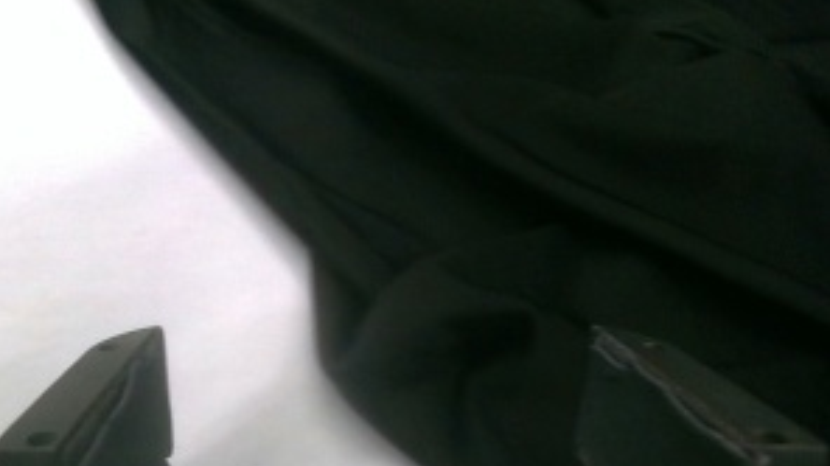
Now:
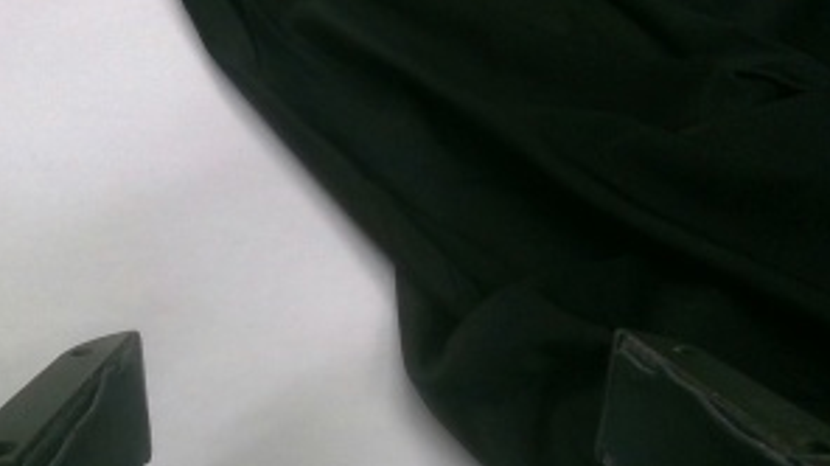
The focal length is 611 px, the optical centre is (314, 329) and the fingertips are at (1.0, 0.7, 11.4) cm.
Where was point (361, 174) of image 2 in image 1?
[271, 153]
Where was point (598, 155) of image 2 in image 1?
[518, 122]
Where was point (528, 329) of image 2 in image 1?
[439, 305]
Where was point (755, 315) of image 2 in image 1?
[678, 279]
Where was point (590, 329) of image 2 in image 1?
[499, 302]
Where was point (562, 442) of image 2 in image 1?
[481, 420]
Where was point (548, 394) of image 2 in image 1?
[462, 370]
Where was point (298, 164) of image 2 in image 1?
[206, 144]
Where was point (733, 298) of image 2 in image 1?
[656, 263]
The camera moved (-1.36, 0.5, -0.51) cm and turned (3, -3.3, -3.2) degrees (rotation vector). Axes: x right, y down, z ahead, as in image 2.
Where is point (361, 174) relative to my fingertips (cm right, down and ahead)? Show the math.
In image 1: (271, 153)
Lens distortion: small
Without the rotation = (271, 153) rotated by (-3, 3.3, 3.2) degrees = (315, 186)
Shift in x = 315 - 361 = -46 px
Pixels from centre = 315 - 314 = 1 px
Depth = (focal length * move right - pixels from centre * move ahead) / shift = (611 * (-1.36) - 1 * (-0.51)) / (-46) = (-830.96 - (-0.51)) / (-46) = -830.45 / (-46) = 18.1 cm
Right of the camera = (x - centre x) * depth / focal length = (361 - 314) * 18.1 / 611 = 1.4 cm
Down from the camera = (y - centre y) * depth / focal length = (174 - 329) * 18.1 / 611 = -4.6 cm
From the fingertips = (right, down, depth) - fingertips = (1.4, -4.6, 18.1) - (1.0, 0.7, 11.4) = (0.4, -5.3, 6.7) cm
Is that point where the fingertips would close? no
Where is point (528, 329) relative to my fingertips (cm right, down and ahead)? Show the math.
In image 1: (439, 305)
Lens distortion: small
Without the rotation = (439, 305) rotated by (-3, 3.3, 3.2) degrees = (476, 345)
Shift in x = 476 - 528 = -52 px
Pixels from centre = 476 - 314 = 162 px
Depth = (focal length * move right - pixels from centre * move ahead) / shift = (611 * (-1.36) - 162 * (-0.51)) / (-52) = (-830.96 - (-82.62)) / (-52) = -748.34 / (-52) = 14.4 cm
Right of the camera = (x - centre x) * depth / focal length = (528 - 314) * 14.4 / 611 = 5.0 cm
Down from the camera = (y - centre y) * depth / focal length = (329 - 329) * 14.4 / 611 = 0.0 cm
From the fingertips = (right, down, depth) - fingertips = (5.0, 0.0, 14.4) - (1.0, 0.7, 11.4) = (4.0, -0.7, 3.0) cm
Is that point where the fingertips would close? no
